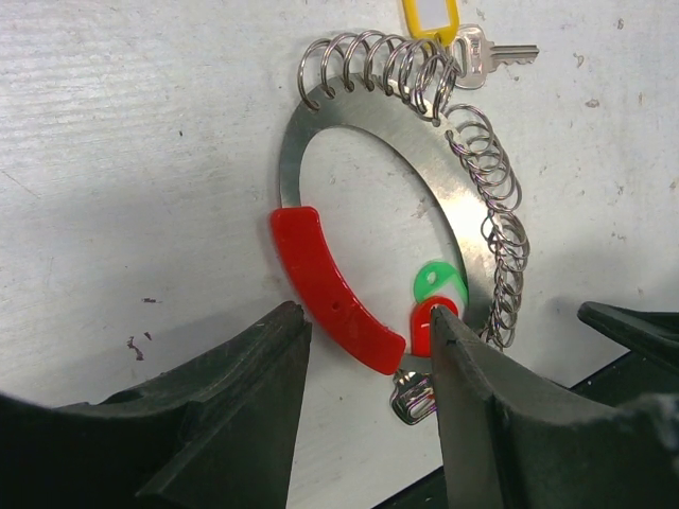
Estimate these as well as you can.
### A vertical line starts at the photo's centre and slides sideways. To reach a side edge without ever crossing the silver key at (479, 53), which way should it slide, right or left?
Left

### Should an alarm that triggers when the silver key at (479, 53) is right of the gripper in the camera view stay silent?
No

